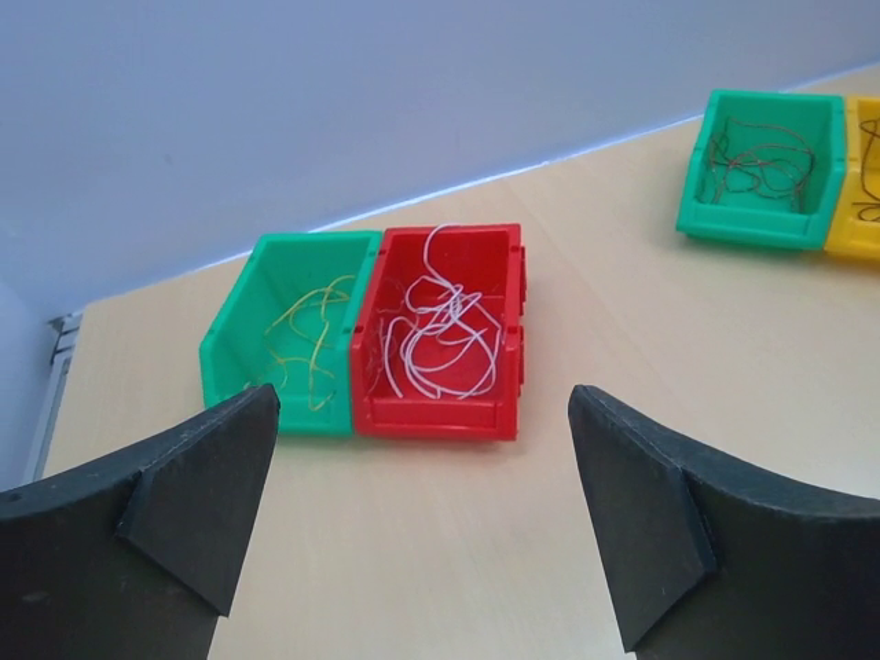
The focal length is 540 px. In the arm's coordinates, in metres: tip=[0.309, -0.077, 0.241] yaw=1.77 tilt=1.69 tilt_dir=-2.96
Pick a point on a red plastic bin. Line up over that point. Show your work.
Red plastic bin: pixel (481, 257)
Going straight down, the gripper lands at: (493, 653)
Gap right in the picture ~ 0.016 m (measured parallel to the ground, though from here the point appears left of the landing spot)
Gap up in the picture ~ 0.297 m
Picture right, in the arm's axes = (cos(yaw), sin(yaw)) = (cos(1.77), sin(1.77)) = (-0.198, 0.980)
Picture up, in the arm's axes = (-sin(yaw), cos(yaw)) = (-0.980, -0.198)
Move = gap right * picture right + gap up * picture up = 0.016 * (-0.198, 0.980) + 0.297 * (-0.980, -0.198) = (-0.294, -0.043) m
Goal = tip + move = (0.309, -0.077) + (-0.294, -0.043) = (0.015, -0.120) m
Distance to move = sqrt((-0.294)**2 + (-0.043)**2) = 0.297 m
Lined up before the move (within 0.02 m)? 0.297 >= 0.02, so no
